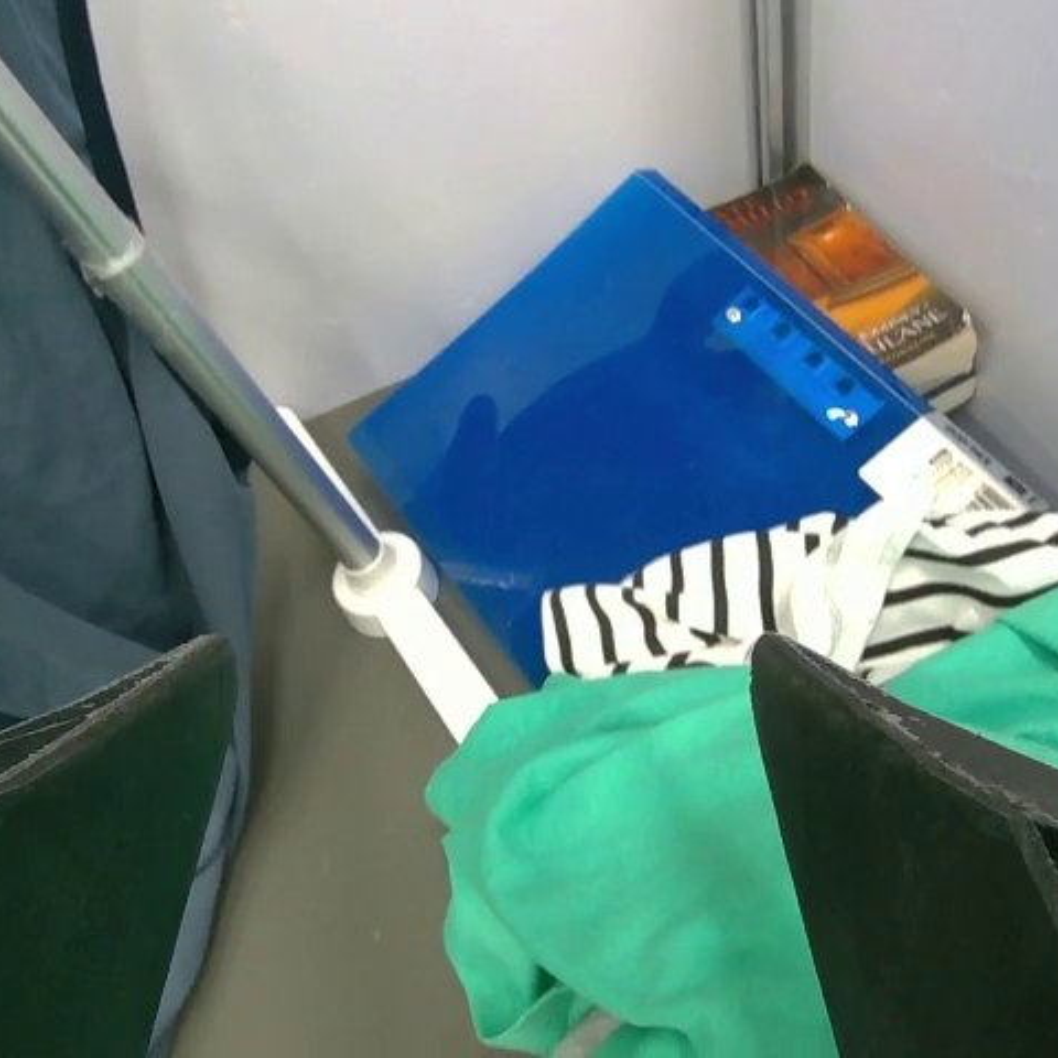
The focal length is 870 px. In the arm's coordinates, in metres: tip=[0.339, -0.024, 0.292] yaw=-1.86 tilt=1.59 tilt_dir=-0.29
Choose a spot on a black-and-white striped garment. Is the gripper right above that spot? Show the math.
Black-and-white striped garment: at (878, 600)
Where the gripper would land: (626, 909)
Error right in the image ≈ 0.093 m
Error up in the image ≈ 0.089 m
Image right, in the arm's axes = (cos(yaw), sin(yaw)) = (cos(-1.86), sin(-1.86)) = (-0.285, -0.958)
Image up, in the arm's axes = (-sin(yaw), cos(yaw)) = (0.958, -0.285)
Move = error right * image right + error up * image up = 0.093 * (-0.285, -0.958) + 0.089 * (0.958, -0.285) = (0.059, -0.114) m
Target = tip + move = (0.339, -0.024) + (0.059, -0.114) = (0.398, -0.138) m
Distance to move = sqrt(0.059^2 + (-0.114)^2) = 0.128 m
Lined up (within 0.02 m)? 0.128 >= 0.02, so no
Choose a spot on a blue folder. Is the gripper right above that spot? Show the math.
Blue folder: at (653, 397)
Where the gripper would land: (626, 909)
Error right in the image ≈ 0.030 m
Error up in the image ≈ 0.298 m
Image right, in the arm's axes = (cos(yaw), sin(yaw)) = (cos(-1.86), sin(-1.86)) = (-0.285, -0.958)
Image up, in the arm's axes = (-sin(yaw), cos(yaw)) = (0.958, -0.285)
Move = error right * image right + error up * image up = 0.030 * (-0.285, -0.958) + 0.298 * (0.958, -0.285) = (0.277, -0.114) m
Target = tip + move = (0.339, -0.024) + (0.277, -0.114) = (0.616, -0.138) m
Distance to move = sqrt(0.277^2 + (-0.114)^2) = 0.300 m
Lined up (within 0.02 m)? 0.300 >= 0.02, so no
